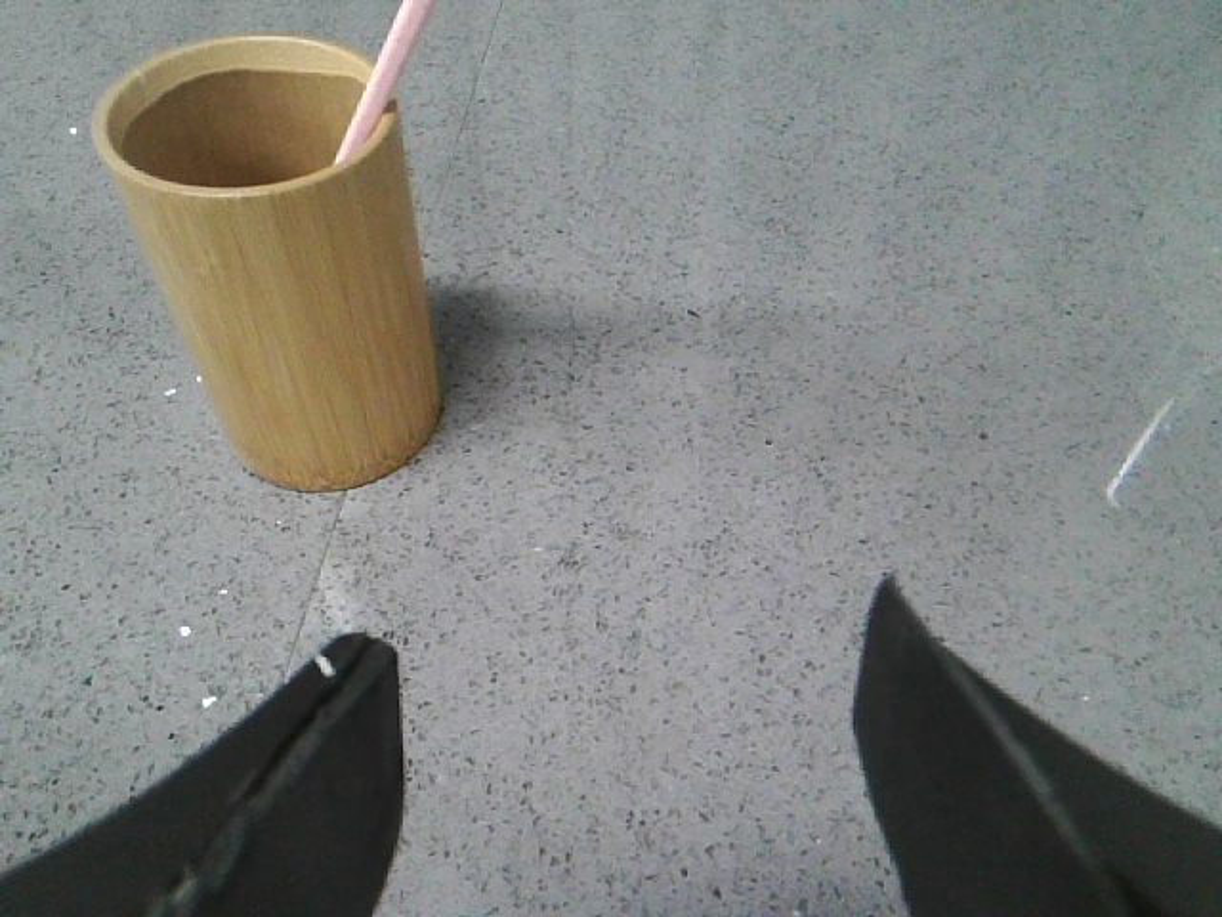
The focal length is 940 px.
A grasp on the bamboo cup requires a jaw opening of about 7.8 cm.
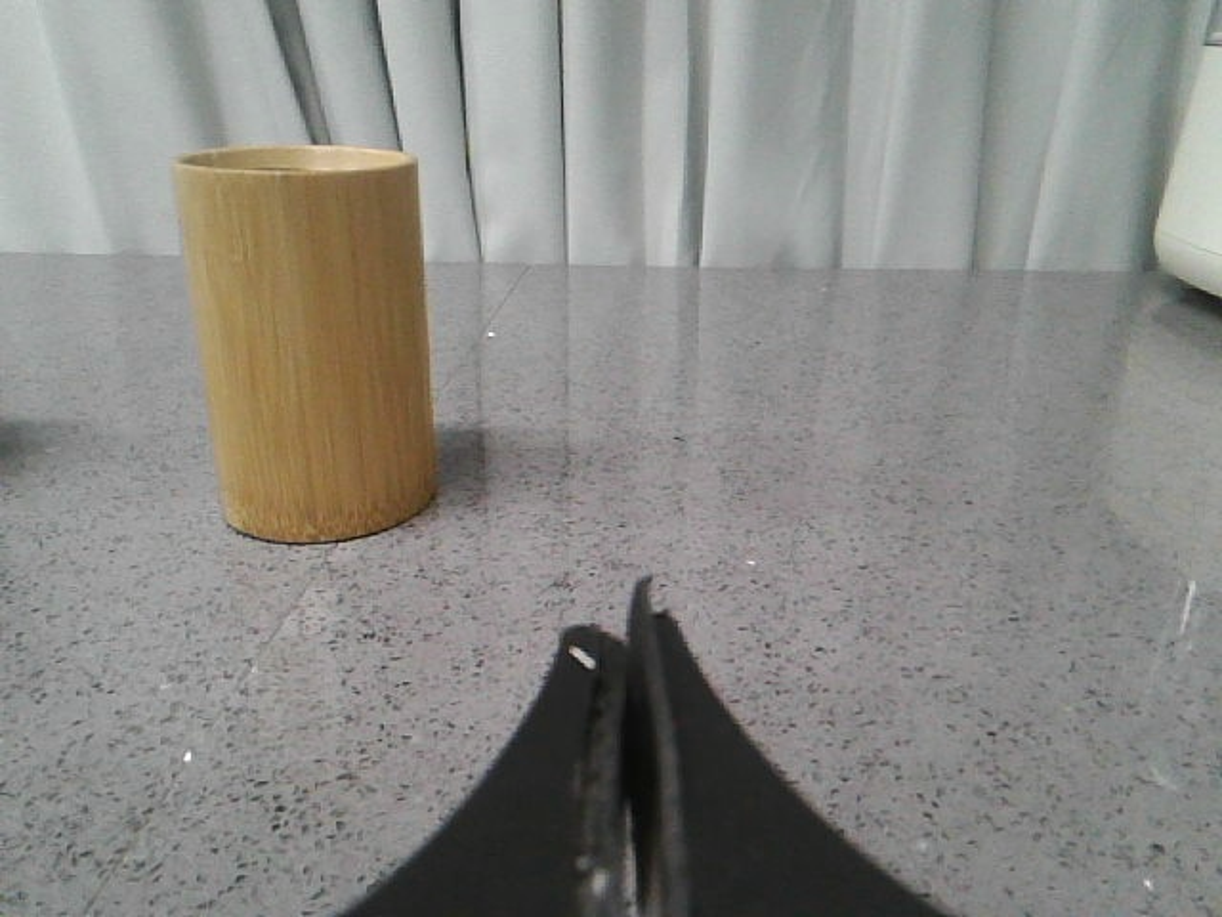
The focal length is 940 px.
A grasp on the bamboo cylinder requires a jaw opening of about 7.7 cm.
